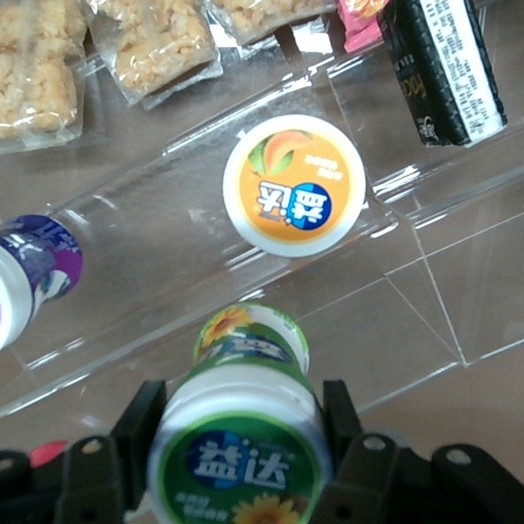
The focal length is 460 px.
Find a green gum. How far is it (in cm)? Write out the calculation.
Position in the image: (240, 436)
Endpoints: (164, 413), (320, 413)
Size in pixels = 320 - 164 = 156 px
Physical size ≈ 4.4 cm
Depth = focal length * physical size / size in pixels = 460 * 4.4 / 156 = 13.0 cm
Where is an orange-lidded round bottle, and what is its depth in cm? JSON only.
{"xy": [292, 187], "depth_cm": 17.2}
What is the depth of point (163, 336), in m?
0.222
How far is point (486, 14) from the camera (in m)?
0.321
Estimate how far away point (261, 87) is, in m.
0.324
